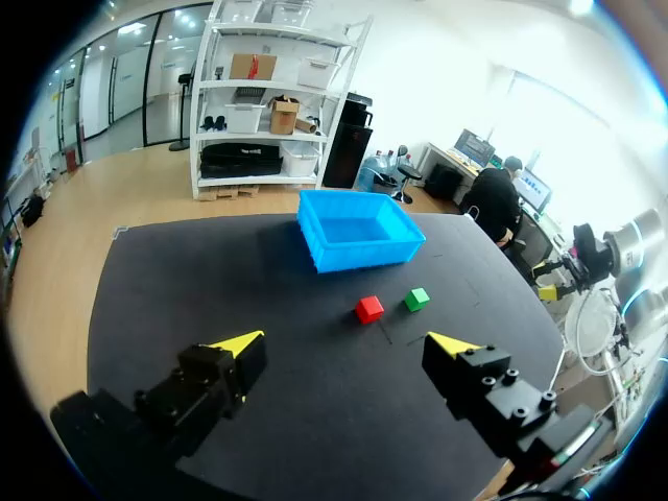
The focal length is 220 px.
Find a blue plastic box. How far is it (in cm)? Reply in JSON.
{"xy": [351, 229], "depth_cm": 49.1}
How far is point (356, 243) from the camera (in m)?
0.358
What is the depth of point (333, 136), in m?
1.562
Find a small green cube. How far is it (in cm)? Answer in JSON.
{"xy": [415, 300], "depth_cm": 36.4}
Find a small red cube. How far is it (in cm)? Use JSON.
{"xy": [370, 310], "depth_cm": 31.6}
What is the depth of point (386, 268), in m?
0.438
